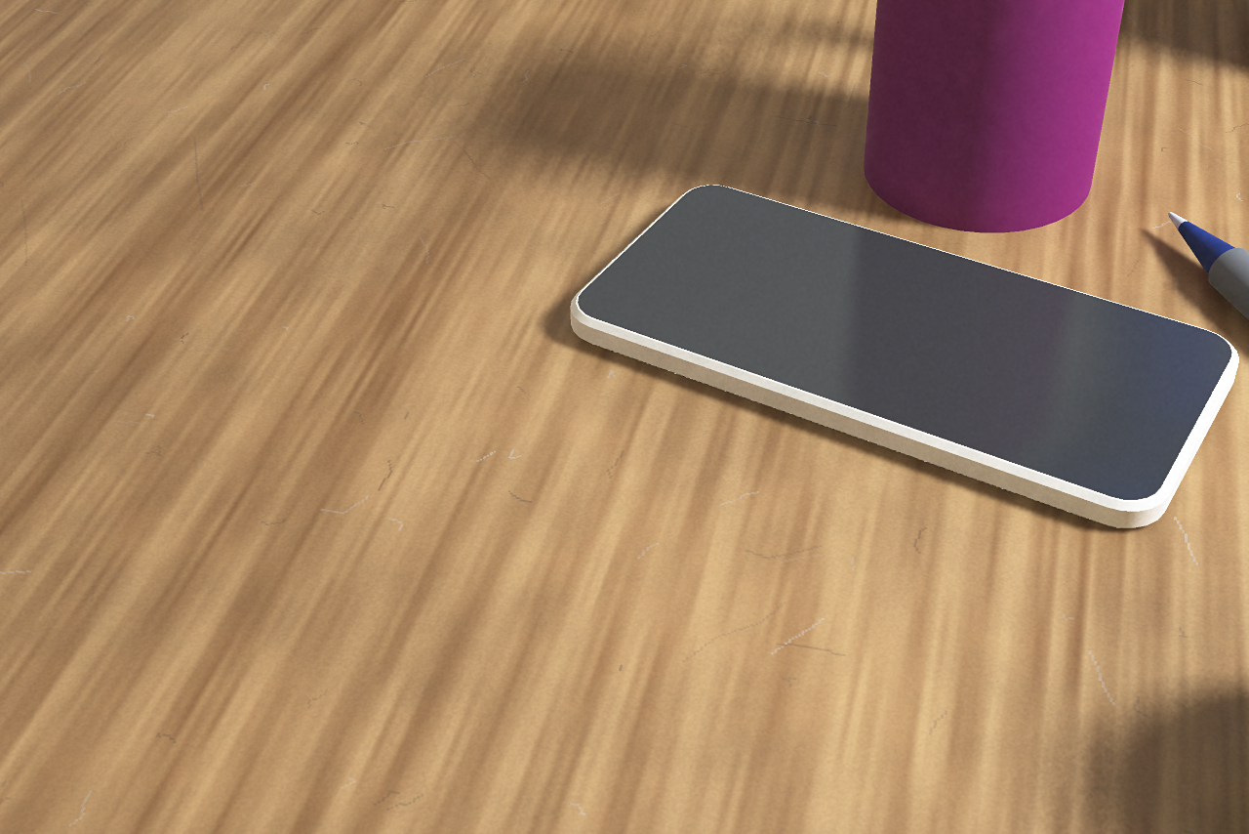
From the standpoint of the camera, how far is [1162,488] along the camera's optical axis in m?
0.387

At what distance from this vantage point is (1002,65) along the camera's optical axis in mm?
450

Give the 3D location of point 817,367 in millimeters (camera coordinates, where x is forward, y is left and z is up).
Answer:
(422, -47, 12)

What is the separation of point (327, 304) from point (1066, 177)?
8.01 inches

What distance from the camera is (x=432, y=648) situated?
36.4 centimetres

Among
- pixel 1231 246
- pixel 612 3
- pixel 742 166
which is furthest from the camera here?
pixel 612 3

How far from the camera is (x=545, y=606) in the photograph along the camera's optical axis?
1.222ft

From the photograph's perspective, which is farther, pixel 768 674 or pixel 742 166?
pixel 742 166

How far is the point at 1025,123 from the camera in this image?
46.0cm

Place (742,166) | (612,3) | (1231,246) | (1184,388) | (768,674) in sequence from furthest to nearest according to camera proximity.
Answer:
1. (612,3)
2. (742,166)
3. (1231,246)
4. (1184,388)
5. (768,674)

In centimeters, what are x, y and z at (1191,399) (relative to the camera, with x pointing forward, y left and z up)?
(41.1, -13.4, 0.4)

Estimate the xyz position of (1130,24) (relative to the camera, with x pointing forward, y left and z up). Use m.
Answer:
(0.577, -0.168, 0.130)

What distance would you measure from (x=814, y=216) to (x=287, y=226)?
0.147m

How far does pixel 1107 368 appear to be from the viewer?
42.0cm

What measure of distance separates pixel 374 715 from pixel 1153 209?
0.271 metres

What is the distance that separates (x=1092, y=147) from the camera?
48.1 centimetres

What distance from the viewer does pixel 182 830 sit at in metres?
0.328

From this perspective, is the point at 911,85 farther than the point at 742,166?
No

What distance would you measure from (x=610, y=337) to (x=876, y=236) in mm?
82

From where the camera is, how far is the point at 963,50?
0.450 meters

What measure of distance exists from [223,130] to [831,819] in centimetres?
30.7

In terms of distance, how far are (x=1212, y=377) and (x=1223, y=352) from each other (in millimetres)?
11

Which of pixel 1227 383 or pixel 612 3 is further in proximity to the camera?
pixel 612 3
